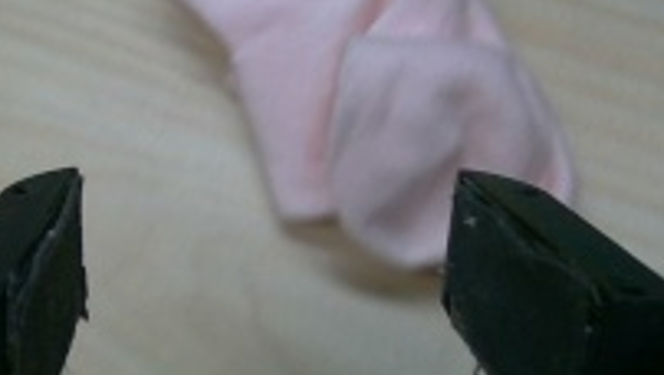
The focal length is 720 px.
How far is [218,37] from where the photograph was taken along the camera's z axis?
18.4 cm

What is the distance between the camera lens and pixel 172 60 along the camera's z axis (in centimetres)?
19.2

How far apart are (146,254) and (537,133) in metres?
0.092

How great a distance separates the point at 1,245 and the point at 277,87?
0.111m

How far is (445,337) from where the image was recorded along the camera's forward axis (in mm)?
158

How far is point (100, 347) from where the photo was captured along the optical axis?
15.5 centimetres

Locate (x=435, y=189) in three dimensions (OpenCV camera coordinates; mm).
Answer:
(21, 0, 155)

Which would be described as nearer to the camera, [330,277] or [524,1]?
[330,277]

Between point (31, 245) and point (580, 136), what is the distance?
14.1 cm

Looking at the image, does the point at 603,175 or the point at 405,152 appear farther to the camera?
the point at 603,175

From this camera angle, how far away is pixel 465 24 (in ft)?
0.600

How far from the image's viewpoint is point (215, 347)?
0.156 meters

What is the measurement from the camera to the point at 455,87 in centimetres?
15.6

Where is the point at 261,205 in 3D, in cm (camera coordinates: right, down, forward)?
(-1.7, 0.4, 17.2)

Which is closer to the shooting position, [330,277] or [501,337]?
[501,337]

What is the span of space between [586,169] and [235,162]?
8.1 cm

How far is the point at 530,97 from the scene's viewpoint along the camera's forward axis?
168 millimetres

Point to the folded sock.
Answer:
(363, 64)
